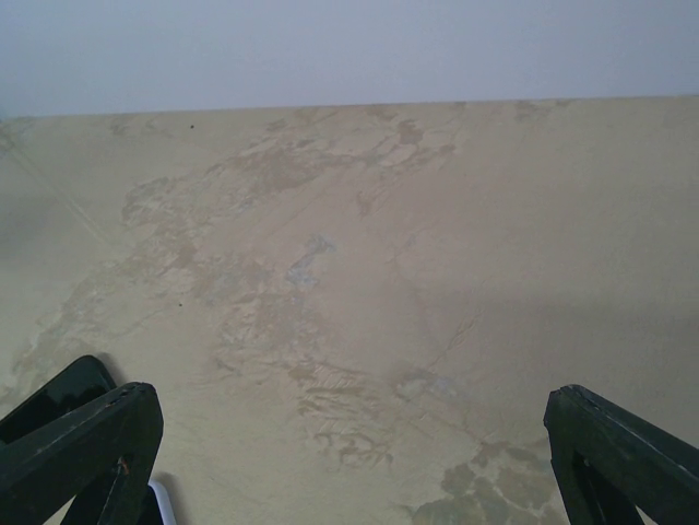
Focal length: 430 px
Operator: Out of the point at (460,275) and the point at (315,59), which is closer in?
Robot: the point at (460,275)
Operator: What's the depth of the point at (32,334) in this frame, in centimetres?
Robot: approx. 40.7 cm
Operator: Measure the straight-line distance from the point at (296,281) to the point at (460,275). Use centimetres.
Robot: approx. 13.8 cm
Operator: Less than 22 cm between the lens and the point at (577,330)? (yes/no)
Robot: no
Operator: How far into the scene is the point at (352,51), counting from the camera, in centimetres?
Robot: approx. 48.2 cm
Operator: Which one is farther, camera-wise: the point at (401,120) or the point at (296,281)?
Robot: the point at (401,120)
